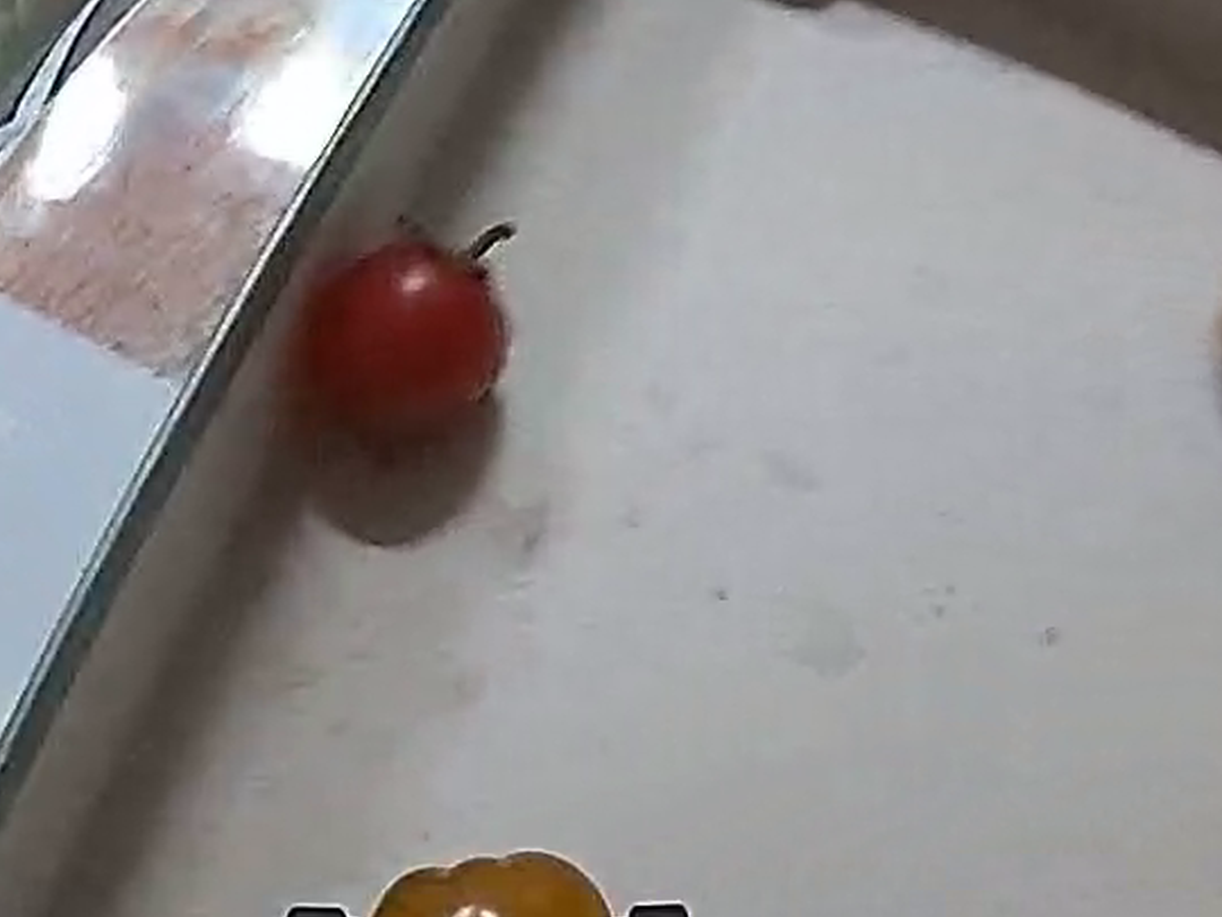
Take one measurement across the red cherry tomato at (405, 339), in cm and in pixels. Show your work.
True size: about 2.3 cm
Edges: (398, 239), (413, 435)
Size in pixels = sqrt((413 - 398)^2 + (435 - 239)^2) = 197 px
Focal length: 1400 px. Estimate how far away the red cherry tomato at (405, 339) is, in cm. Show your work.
Depth = focal length * true size / size in pixels = 1400 * 2.3 / 197 = 16.3 cm
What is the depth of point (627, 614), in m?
0.163
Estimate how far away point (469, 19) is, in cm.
17.2
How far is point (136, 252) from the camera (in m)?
0.182
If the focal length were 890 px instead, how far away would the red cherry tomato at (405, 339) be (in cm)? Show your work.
Depth = focal length * true size / size in pixels = 890 * 2.3 / 197 = 10.4 cm
